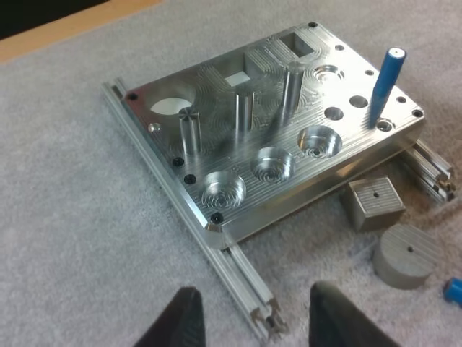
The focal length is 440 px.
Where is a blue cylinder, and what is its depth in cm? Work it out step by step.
Location: (395, 56)
Endpoints: (368, 124), (398, 48)
Span in the image = √((398 - 368)² + (124 - 48)²) = 82 px
Real span ≈ 7.1 cm
Distance = focal length · real span / span in the image = 440 · 7.1 / 82 = 38.1 cm
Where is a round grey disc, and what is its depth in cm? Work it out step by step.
Location: (406, 254)
Endpoints: (391, 286), (419, 229)
Span in the image = √((419 - 391)² + (286 - 229)²) = 64 px
Real span ≈ 5.2 cm
Distance = focal length · real span / span in the image = 440 · 5.2 / 64 = 35.8 cm
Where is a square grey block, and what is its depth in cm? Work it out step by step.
Location: (374, 206)
Endpoints: (347, 214), (396, 192)
Span in the image = √((396 - 347)² + (214 - 192)²) = 54 px
Real span ≈ 4.7 cm
Distance = focal length · real span / span in the image = 440 · 4.7 / 54 = 38.3 cm
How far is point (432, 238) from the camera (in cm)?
39.5
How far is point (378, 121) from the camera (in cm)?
40.3
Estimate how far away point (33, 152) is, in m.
0.44
